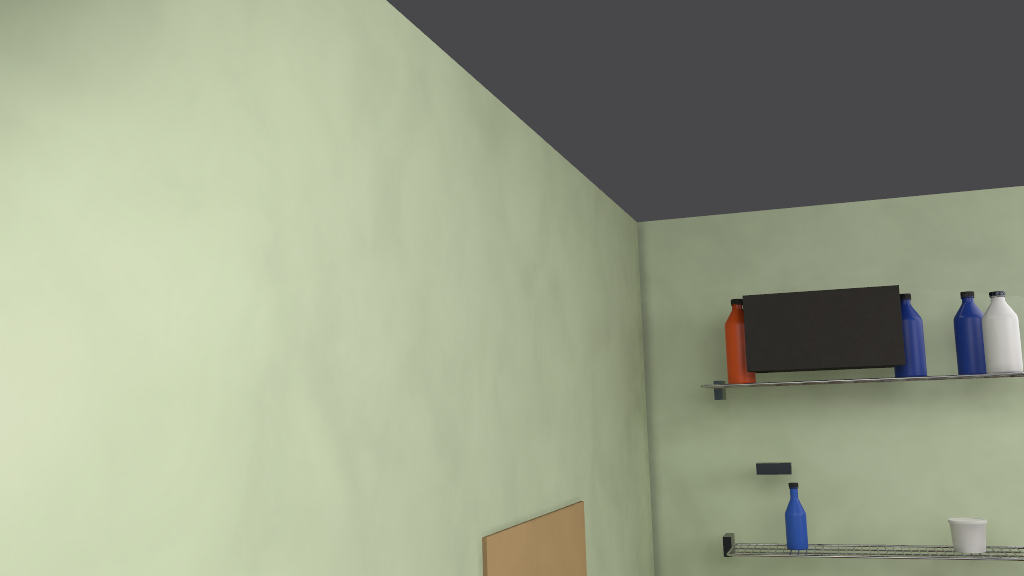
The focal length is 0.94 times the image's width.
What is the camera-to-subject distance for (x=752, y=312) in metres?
3.281

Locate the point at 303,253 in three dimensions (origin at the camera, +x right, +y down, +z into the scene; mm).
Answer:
(-304, -50, 1404)

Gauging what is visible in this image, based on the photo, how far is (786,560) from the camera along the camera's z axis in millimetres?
3541

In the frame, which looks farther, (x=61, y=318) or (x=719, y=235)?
(x=719, y=235)

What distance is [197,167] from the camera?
1.181m

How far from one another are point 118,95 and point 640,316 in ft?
9.548

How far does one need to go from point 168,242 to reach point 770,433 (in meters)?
2.904

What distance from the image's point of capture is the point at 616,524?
10.338 feet

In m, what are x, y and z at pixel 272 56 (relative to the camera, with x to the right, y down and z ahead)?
(-0.339, -0.328, 1.362)

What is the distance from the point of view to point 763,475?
3601 mm

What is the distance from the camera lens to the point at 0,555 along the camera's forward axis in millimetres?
868

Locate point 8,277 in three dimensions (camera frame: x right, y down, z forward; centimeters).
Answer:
(-47.0, -1.0, 89.8)

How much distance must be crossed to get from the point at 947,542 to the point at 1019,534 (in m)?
0.231

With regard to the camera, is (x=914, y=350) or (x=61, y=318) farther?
(x=914, y=350)

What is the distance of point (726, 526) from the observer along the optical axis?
3.623m

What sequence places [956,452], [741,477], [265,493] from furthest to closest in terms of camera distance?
[741,477], [956,452], [265,493]

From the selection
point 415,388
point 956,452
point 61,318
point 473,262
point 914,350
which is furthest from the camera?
point 956,452

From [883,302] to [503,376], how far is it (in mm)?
1566

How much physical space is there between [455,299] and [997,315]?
6.414ft

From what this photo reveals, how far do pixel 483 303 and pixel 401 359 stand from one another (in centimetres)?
44.6

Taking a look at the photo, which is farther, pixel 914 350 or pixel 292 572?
pixel 914 350

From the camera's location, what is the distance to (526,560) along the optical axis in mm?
2228

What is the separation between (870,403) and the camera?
3.509 meters
